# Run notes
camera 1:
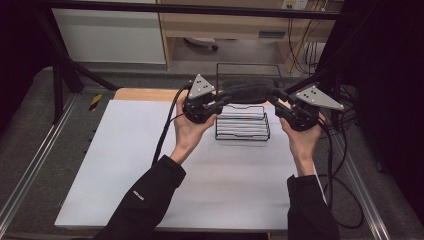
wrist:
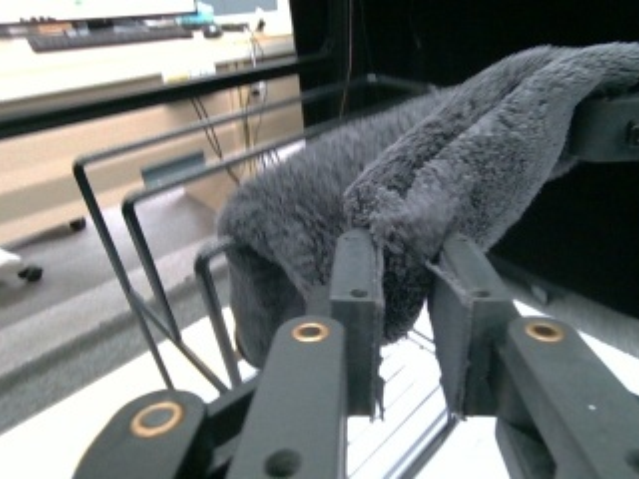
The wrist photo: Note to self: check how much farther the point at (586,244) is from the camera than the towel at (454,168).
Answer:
3.2 ft.
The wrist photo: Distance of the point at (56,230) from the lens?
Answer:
Its depth is about 6.3 ft.
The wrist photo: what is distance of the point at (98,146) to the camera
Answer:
Approximately 4.2 ft.
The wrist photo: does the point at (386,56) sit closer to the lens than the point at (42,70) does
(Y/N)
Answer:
N
